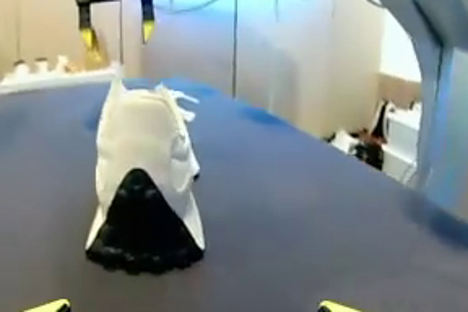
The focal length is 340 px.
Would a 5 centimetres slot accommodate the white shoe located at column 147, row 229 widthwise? no
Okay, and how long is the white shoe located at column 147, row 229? 12.8 centimetres
